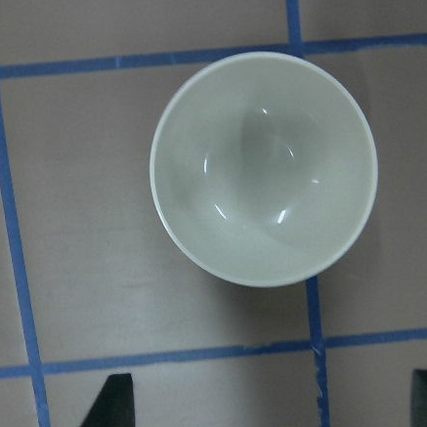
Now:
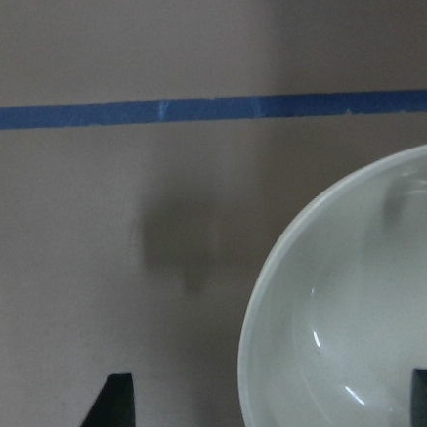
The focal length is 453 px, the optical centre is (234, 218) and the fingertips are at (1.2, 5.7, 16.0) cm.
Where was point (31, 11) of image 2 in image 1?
[41, 8]
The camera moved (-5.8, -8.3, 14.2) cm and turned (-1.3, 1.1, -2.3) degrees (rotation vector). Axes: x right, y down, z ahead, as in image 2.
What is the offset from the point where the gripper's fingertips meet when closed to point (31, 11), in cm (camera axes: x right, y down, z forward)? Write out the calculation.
In image 1: (41, 8)
Lens distortion: small
Without the rotation = (41, 8) rotated by (1.3, -1.1, 2.3) degrees = (37, -14)
Shift in y = -14 - 11 = -25 px
Pixels from centre = -14 - 218 = -232 px
Depth = (focal length · move down - pixels from centre · move ahead) / shift = (453 · (-8.3) - (-232) · 14.2) / (-25) = (-3759.9 - (-3294.4)) / (-25) = -465.5 / (-25) = 18.6 cm
Right of the camera = (x - centre x) · depth / focal length = (31 - 234) · 18.6 / 453 = -8.3 cm
Down from the camera = (y - centre y) · depth / focal length = (11 - 218) · 18.6 / 453 = -8.5 cm
From the fingertips = (right, down, depth) - fingertips = (-8.3, -8.5, 18.6) - (1.2, 5.7, 16.0) = (-9.5, -14.2, 2.6) cm
Between the fingers? no
